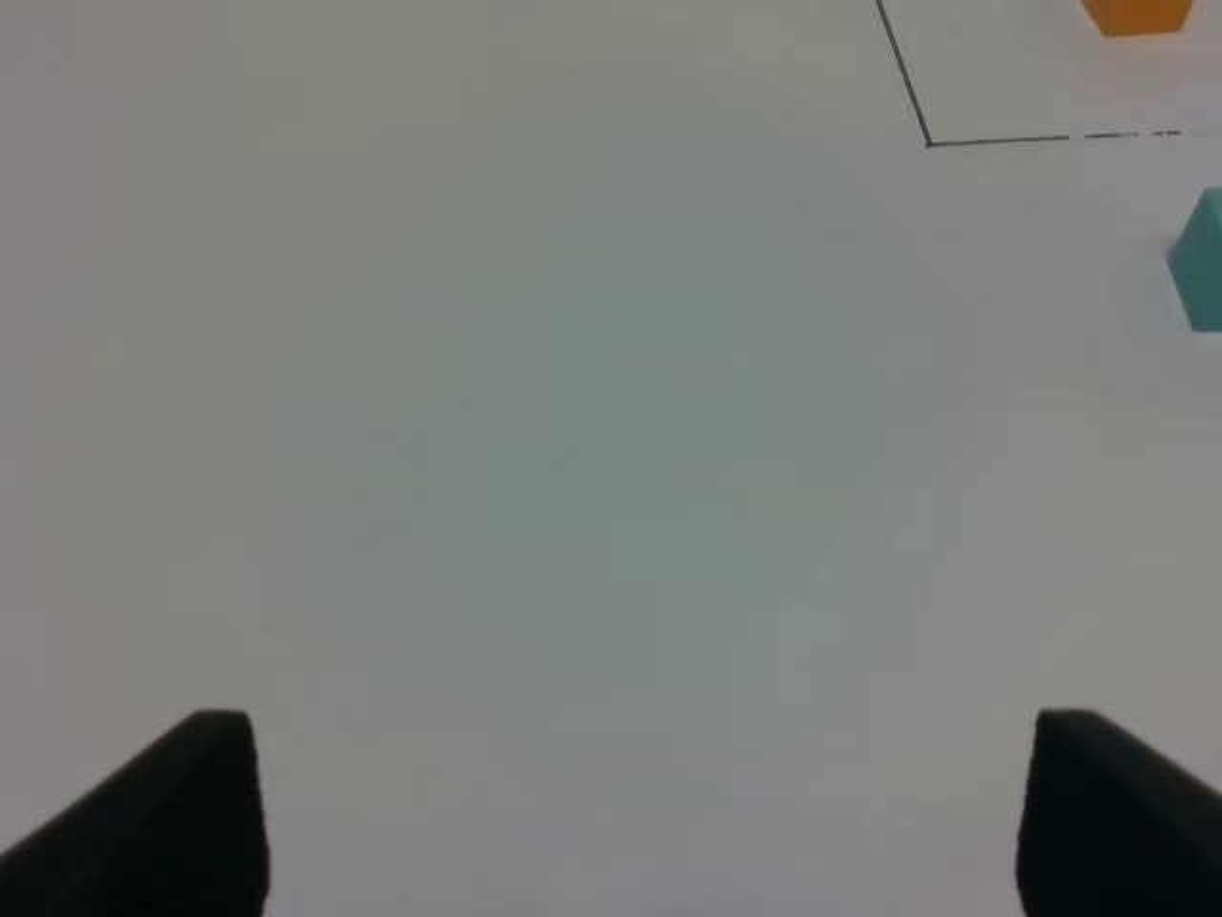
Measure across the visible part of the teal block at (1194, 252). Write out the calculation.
Real span ≈ 5.2 cm
Edge pixels: (1194, 207), (1194, 331)
Apparent span = 331 - 207 = 124 px
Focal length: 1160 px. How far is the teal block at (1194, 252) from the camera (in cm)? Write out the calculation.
Depth = focal length · real span / apparent span = 1160 · 5.2 / 124 = 48.6 cm
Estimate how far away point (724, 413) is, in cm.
43.2
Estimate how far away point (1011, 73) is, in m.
0.573
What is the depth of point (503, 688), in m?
0.359
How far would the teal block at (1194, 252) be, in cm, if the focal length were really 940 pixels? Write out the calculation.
Depth = focal length · real span / apparent span = 940 · 5.2 / 124 = 39.4 cm
